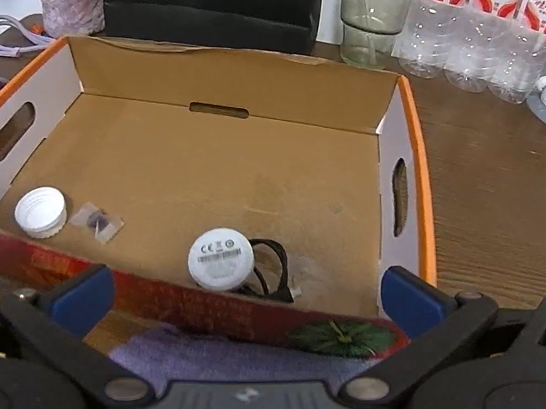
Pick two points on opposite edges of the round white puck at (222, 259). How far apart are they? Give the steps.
Actual span ≈ 4.1 cm
Endpoints: (187, 259), (254, 259)
Apparent span = 254 - 187 = 67 px
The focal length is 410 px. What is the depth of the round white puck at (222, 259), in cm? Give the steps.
Distance from the camera = focal length × actual span / apparent span = 410 × 4.1 / 67 = 25.1 cm
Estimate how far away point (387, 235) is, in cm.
27.7
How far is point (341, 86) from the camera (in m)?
0.347
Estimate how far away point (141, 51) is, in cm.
36.4
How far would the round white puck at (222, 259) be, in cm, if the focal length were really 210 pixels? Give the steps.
Distance from the camera = focal length × actual span / apparent span = 210 × 4.1 / 67 = 12.9 cm
